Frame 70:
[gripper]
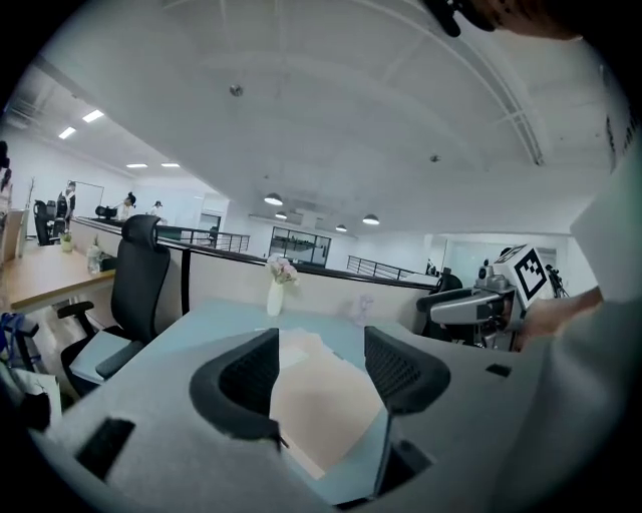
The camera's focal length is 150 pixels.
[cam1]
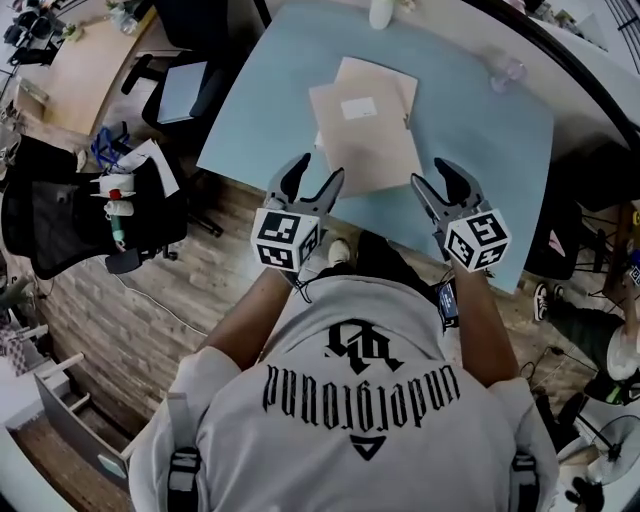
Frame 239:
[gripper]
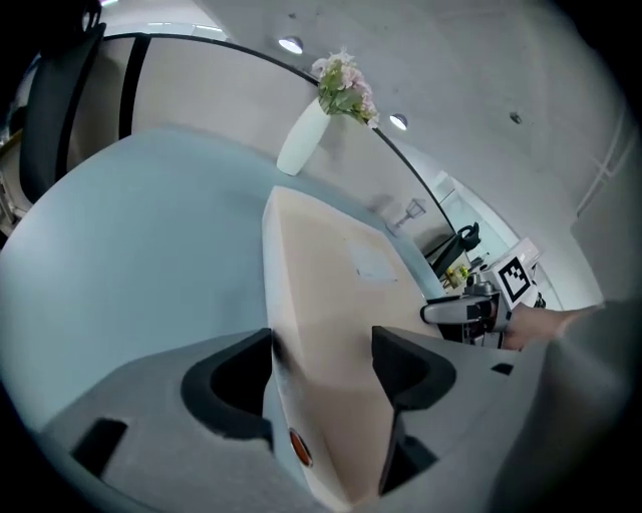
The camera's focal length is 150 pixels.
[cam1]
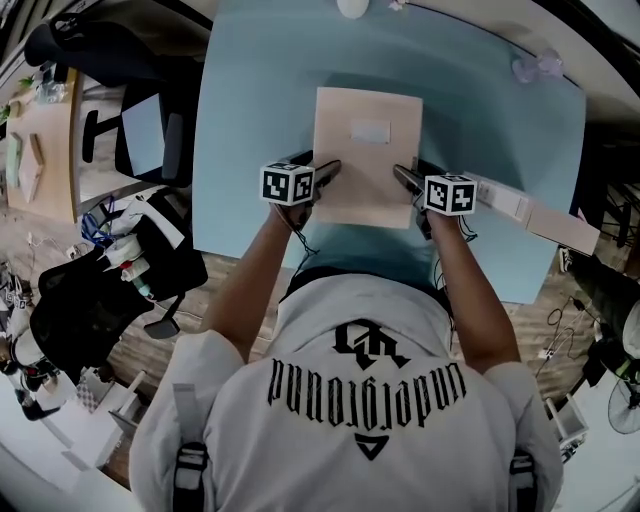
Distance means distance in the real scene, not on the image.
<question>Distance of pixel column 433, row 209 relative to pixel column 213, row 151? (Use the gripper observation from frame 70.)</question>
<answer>17.7 feet</answer>
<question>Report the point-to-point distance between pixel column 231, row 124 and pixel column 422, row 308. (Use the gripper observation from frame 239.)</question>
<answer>1.9 feet</answer>
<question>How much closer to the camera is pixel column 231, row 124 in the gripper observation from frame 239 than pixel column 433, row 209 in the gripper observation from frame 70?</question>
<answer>10.1 feet</answer>
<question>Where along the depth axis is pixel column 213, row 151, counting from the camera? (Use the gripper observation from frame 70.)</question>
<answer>7.8 feet</answer>
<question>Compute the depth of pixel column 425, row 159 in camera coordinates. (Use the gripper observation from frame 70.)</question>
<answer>8.6 feet</answer>
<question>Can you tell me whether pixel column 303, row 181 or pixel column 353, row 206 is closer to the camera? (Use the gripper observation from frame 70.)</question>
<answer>pixel column 303, row 181</answer>
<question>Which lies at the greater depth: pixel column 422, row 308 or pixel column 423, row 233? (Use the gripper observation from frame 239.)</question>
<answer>pixel column 423, row 233</answer>
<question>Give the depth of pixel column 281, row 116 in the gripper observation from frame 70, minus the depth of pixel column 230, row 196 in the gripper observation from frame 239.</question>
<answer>6.7 feet</answer>
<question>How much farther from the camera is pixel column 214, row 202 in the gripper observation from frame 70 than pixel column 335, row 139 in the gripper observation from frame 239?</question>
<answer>14.4 feet</answer>
